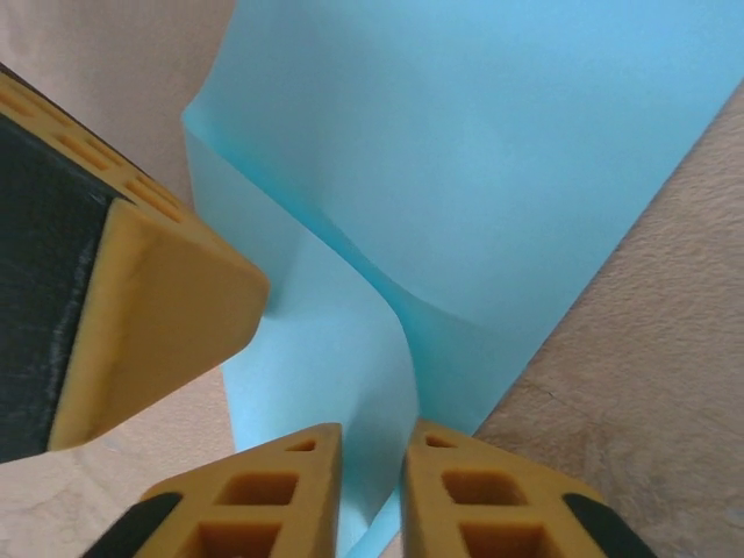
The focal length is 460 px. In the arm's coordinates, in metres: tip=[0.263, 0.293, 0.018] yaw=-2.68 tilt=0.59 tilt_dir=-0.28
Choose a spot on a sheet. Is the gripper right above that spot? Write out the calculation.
Sheet: pixel (500, 152)
Going straight down, the gripper lands at: (373, 440)
Error right in the image ≈ 0.024 m
Error up in the image ≈ 0.056 m
Image right, in the arm's axes = (cos(yaw), sin(yaw)) = (cos(-2.68), sin(-2.68)) = (-0.895, -0.445)
Image up, in the arm's axes = (-sin(yaw), cos(yaw)) = (0.445, -0.895)
Move = error right · image right + error up · image up = 0.024 · (-0.895, -0.445) + 0.056 · (0.445, -0.895) = (0.003, -0.061) m
New position = tip + move = (0.263, 0.293) + (0.003, -0.061) = (0.266, 0.232) m
Length of the move = √(0.003² + (-0.061)²) = 0.061 m
Lined up (within 0.02 m)? 0.061 ≥ 0.02, so no
